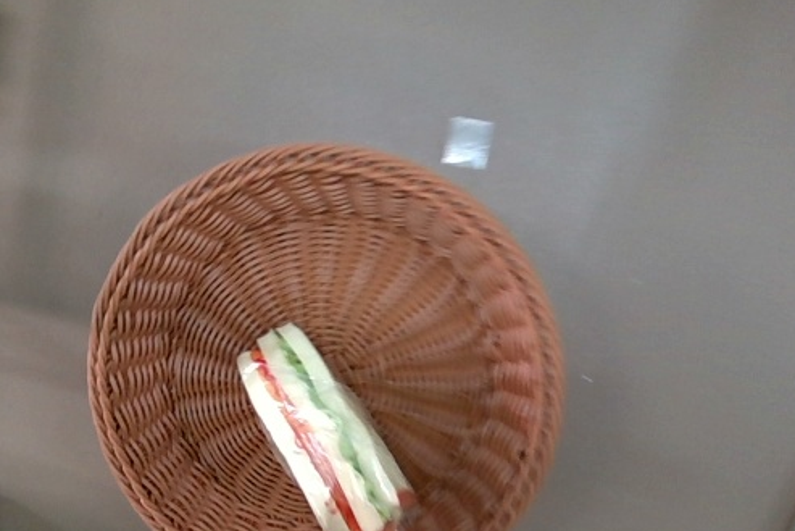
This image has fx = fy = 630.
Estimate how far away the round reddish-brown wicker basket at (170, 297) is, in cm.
38.8
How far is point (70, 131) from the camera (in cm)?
42.1
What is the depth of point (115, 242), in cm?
43.3
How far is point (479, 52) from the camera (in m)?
0.39
